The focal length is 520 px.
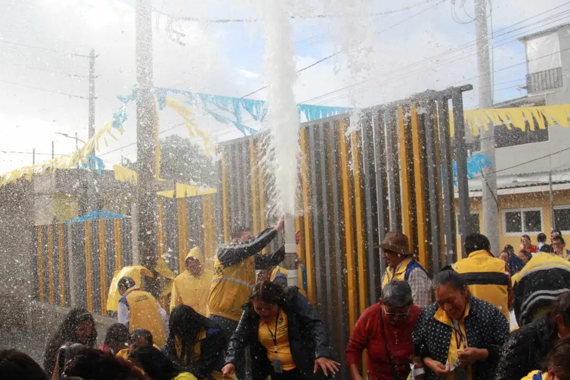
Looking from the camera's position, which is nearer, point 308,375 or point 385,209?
point 308,375

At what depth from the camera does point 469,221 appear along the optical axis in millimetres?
4775

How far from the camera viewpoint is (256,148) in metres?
6.70

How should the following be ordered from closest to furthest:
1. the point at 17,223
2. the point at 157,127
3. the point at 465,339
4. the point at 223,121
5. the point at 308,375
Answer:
1. the point at 465,339
2. the point at 308,375
3. the point at 157,127
4. the point at 223,121
5. the point at 17,223

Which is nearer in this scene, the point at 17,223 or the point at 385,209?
the point at 385,209

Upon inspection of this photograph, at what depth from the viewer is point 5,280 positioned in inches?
446

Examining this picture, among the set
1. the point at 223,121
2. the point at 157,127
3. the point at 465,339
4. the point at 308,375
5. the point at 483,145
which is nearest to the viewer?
the point at 465,339

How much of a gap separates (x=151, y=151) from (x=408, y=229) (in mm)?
4106

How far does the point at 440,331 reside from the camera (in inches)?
131

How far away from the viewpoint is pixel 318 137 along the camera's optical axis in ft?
19.3

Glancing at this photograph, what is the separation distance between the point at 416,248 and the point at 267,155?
2374mm

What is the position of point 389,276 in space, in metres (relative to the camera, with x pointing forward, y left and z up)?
(4.51, -0.91, -0.75)

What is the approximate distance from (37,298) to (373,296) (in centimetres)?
1104

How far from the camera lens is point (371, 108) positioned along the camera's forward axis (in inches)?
214

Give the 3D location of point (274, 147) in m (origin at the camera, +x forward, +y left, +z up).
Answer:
(6.37, 0.14, 0.53)

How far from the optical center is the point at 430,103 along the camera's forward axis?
4.97 m

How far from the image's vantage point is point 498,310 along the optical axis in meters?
3.36

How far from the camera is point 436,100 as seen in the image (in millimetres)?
4955

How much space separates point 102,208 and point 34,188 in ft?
28.1

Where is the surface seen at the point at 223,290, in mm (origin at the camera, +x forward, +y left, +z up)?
(5212, 621, -1018)

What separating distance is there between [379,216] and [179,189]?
6.91 meters

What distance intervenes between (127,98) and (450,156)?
5106 mm

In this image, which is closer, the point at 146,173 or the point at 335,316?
the point at 335,316
